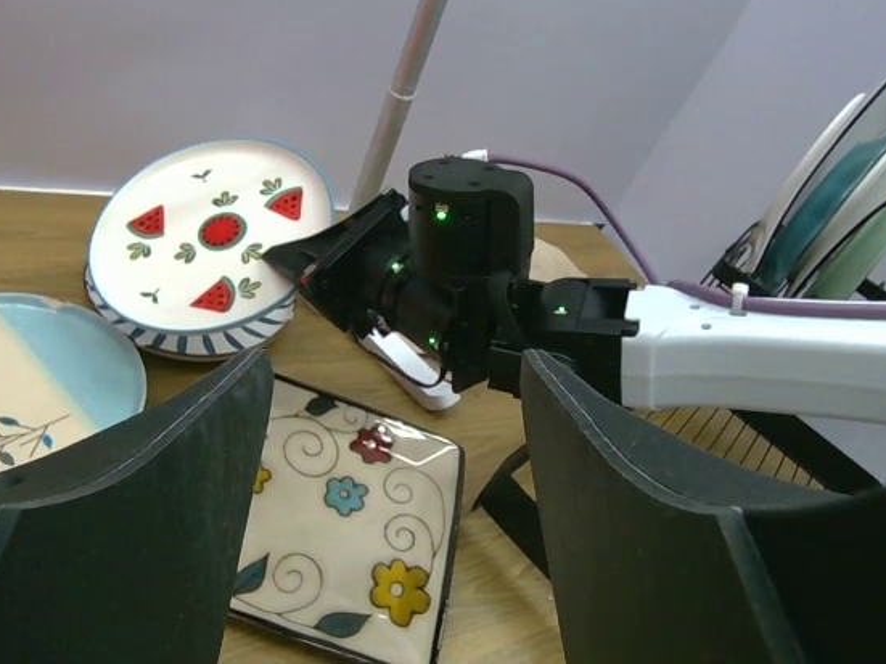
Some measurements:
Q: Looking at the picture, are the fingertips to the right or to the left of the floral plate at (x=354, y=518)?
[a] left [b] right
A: b
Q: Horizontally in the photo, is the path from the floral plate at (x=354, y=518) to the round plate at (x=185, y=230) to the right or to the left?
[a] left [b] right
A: a
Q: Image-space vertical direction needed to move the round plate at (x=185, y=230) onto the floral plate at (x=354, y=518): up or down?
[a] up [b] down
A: b
